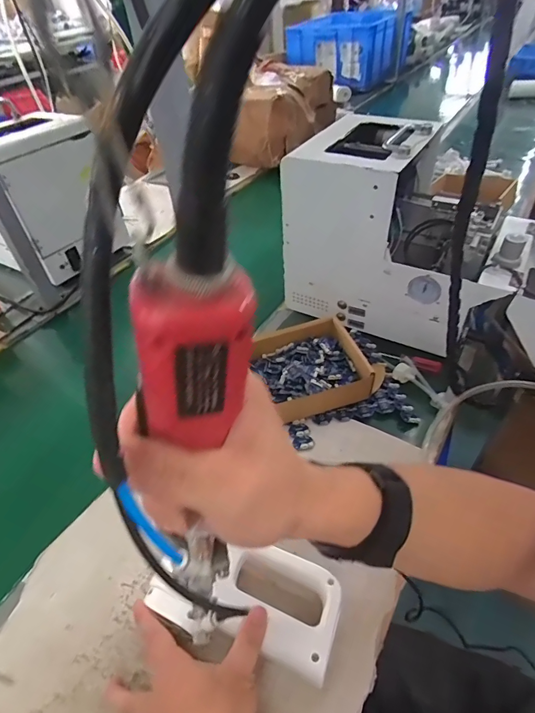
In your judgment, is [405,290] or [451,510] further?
[405,290]

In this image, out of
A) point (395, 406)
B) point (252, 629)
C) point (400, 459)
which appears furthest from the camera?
point (395, 406)

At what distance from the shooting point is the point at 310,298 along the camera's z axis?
72.0 centimetres

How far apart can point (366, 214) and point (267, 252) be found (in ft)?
3.29

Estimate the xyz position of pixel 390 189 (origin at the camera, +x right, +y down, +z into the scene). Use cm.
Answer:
(15.8, -21.4, 53.4)

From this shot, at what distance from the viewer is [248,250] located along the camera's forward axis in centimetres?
155.3

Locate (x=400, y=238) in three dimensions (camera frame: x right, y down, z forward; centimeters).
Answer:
(21.2, -18.9, 66.3)

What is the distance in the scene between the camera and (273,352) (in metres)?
0.65

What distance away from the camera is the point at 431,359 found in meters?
0.65

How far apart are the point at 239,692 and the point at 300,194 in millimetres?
585

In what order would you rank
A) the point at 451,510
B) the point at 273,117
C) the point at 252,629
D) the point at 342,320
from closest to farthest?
the point at 451,510, the point at 252,629, the point at 342,320, the point at 273,117

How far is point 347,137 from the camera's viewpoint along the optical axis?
632mm

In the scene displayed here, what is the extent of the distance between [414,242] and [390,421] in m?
0.29

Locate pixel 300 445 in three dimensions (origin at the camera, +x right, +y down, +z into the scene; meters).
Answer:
(0.044, 0.120, 0.550)

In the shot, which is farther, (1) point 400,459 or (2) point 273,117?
(2) point 273,117

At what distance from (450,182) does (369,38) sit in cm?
118.5

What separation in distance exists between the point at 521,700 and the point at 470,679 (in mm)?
48

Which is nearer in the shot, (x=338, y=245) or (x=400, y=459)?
(x=400, y=459)

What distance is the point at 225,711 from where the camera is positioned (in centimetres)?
30.9

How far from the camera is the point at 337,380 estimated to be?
1.931ft

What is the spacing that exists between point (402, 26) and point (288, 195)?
2006 millimetres

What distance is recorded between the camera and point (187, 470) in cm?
16.3

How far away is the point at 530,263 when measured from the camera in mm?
698
